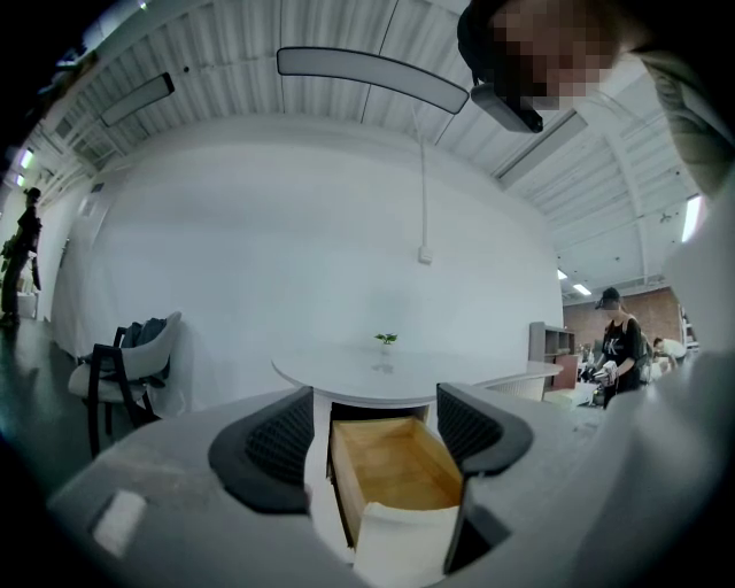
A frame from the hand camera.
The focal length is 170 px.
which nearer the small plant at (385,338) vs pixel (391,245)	The small plant at (385,338).
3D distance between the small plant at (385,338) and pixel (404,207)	79.7 cm.
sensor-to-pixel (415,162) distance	109.6 cm.
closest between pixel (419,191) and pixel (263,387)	Pixel (263,387).
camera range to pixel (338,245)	86.2 cm.
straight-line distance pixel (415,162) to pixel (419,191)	30.5 cm.
